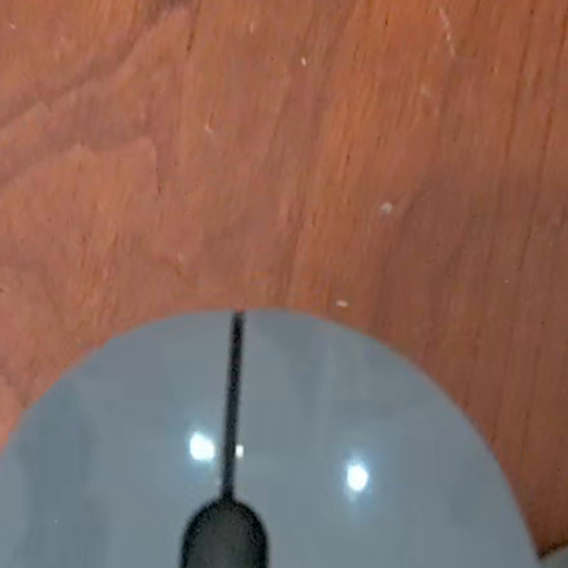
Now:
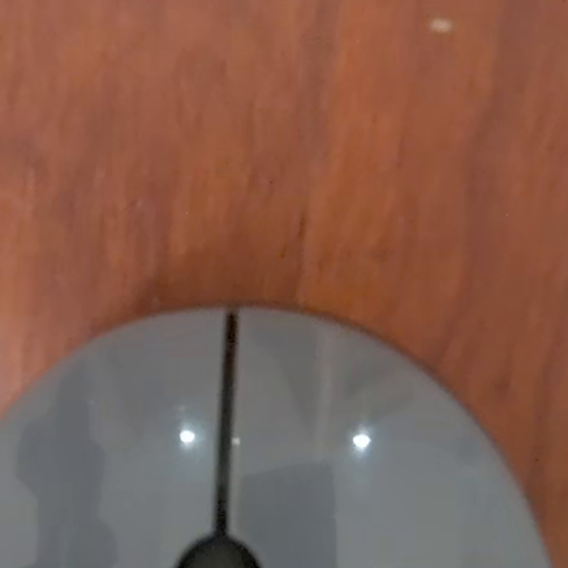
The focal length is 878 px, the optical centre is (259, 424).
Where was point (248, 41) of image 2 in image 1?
[239, 302]
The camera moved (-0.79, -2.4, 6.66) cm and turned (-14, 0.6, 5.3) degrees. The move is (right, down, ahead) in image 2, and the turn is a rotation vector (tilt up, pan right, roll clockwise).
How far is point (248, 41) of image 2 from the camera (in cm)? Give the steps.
Same point in image 1: (239, 302)
Lens distortion: small, but non-square pixels can throw off triangulation
Estimated depth: about 8.6 cm
